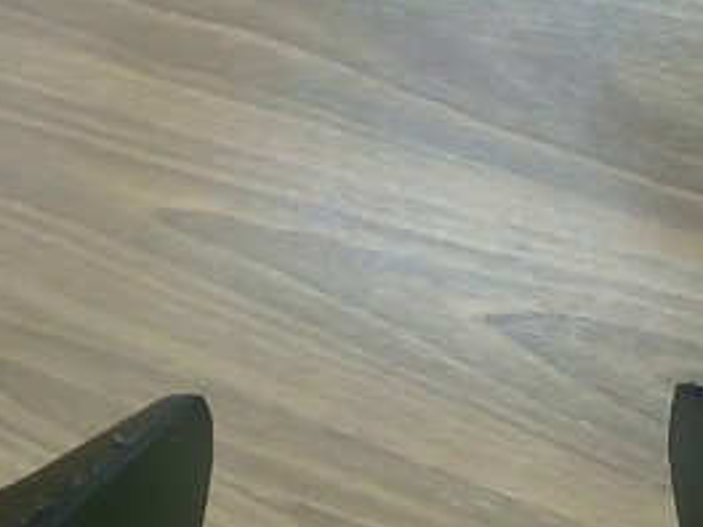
The surface at x=62, y=81 to the surface at x=97, y=461, how far? 20.3 cm
Is the distance from the camera to the surface at x=49, y=155 greater than the distance to the surface at x=97, y=461? Reply YES or NO. YES
Tell me the distance between the camera and the surface at x=536, y=400. 25.3 cm
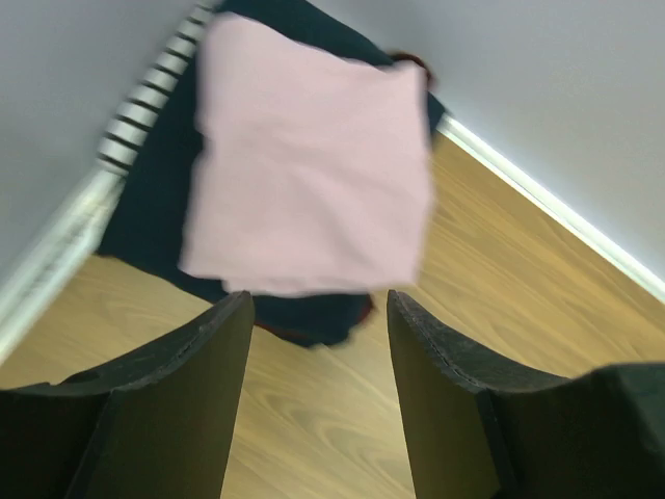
The surface at x=410, y=313 to the surface at x=111, y=201, how far? 32.3 cm
Tell me the distance between the camera and the surface at x=98, y=125. 32.5 cm
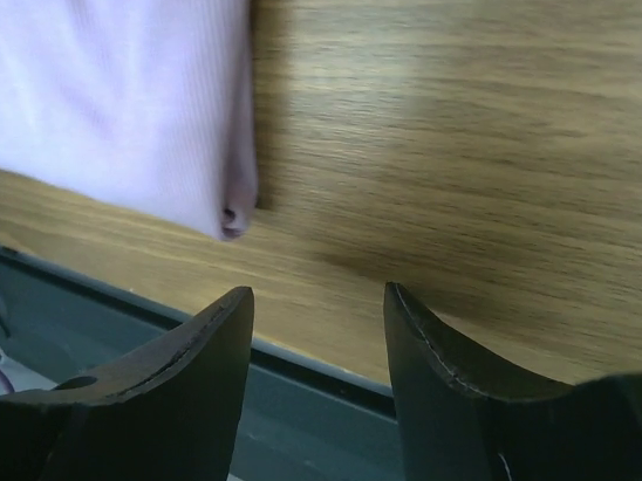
The surface at x=109, y=382 to the surface at x=438, y=440, how far? 5.4 cm
Tell me the distance between the camera and the surface at x=459, y=258. 13.5 cm
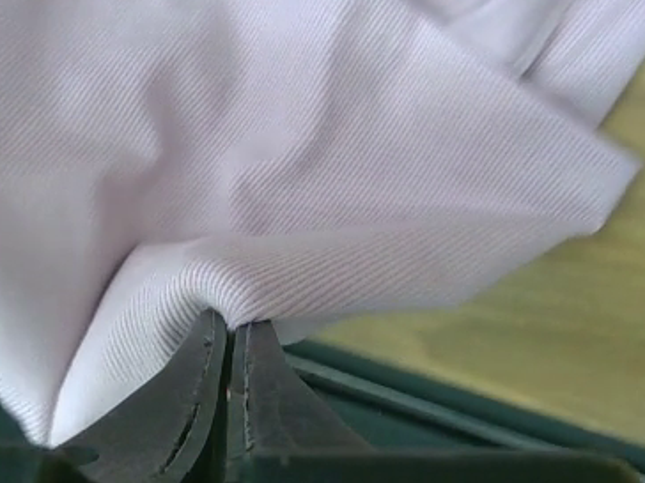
The surface at x=208, y=398 to the surface at x=236, y=105, how far? 16.0 cm
Tell me the distance between the camera and the surface at x=215, y=372. 10.7 cm
